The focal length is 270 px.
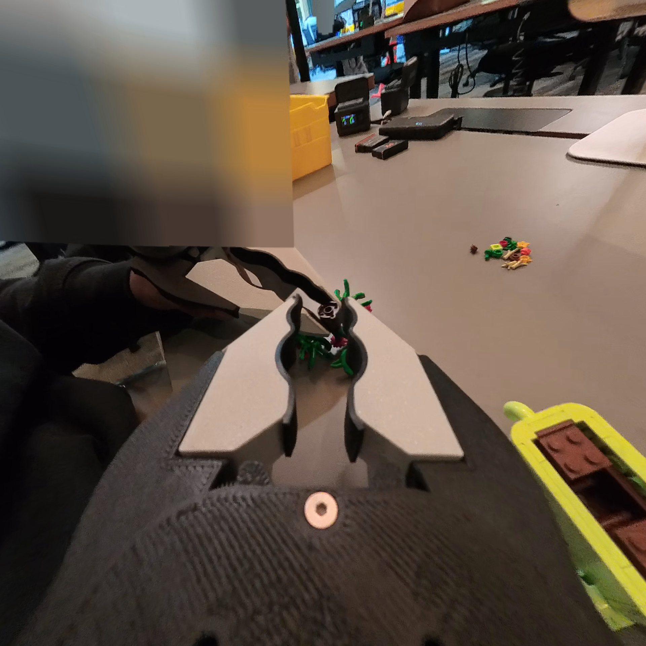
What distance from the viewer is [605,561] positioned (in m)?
0.087

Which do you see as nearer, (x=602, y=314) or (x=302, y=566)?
(x=302, y=566)

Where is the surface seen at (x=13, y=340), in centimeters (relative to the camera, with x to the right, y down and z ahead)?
(-22.5, 1.3, 19.7)

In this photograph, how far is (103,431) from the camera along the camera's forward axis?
20.2 centimetres

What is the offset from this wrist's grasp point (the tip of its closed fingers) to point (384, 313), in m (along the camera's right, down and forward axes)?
(0.054, 0.006, 0.086)

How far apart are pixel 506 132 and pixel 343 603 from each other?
0.616 m

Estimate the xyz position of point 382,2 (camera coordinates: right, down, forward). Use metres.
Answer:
(0.475, -2.563, 2.167)

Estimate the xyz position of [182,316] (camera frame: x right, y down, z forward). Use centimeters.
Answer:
(-14.6, -0.6, 28.0)

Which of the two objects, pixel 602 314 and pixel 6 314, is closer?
pixel 602 314

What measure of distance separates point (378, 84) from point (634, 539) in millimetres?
3622

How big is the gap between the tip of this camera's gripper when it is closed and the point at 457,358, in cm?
11.1

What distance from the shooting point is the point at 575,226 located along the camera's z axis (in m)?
0.255

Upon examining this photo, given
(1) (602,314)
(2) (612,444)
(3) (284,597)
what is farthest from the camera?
(1) (602,314)

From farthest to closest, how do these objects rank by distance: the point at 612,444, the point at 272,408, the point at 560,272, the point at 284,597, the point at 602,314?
the point at 560,272 → the point at 602,314 → the point at 612,444 → the point at 272,408 → the point at 284,597

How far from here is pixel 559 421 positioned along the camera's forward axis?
0.115 m

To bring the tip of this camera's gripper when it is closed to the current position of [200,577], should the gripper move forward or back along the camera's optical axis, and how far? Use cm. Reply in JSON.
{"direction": "back", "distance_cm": 11.1}

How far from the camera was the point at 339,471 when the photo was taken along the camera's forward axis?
6.36 inches

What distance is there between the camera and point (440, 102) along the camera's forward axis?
2.119 feet

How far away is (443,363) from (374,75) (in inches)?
137.02

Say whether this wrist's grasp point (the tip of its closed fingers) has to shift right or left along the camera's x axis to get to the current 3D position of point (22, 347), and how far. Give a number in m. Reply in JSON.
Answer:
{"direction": "left", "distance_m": 0.223}

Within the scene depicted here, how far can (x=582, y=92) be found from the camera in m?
1.422

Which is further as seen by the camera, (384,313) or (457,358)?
(384,313)

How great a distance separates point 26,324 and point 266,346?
272 millimetres

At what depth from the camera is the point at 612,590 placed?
9.0 cm

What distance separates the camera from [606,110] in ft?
1.334

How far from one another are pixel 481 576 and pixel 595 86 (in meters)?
2.329

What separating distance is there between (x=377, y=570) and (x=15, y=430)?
241mm
